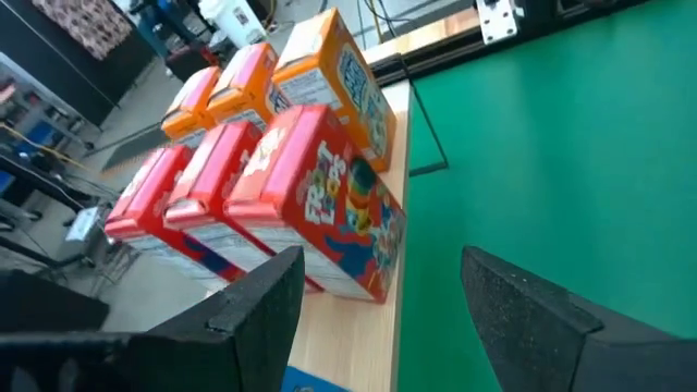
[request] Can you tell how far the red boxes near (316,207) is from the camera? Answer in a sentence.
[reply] Its depth is about 18.6 centimeters.
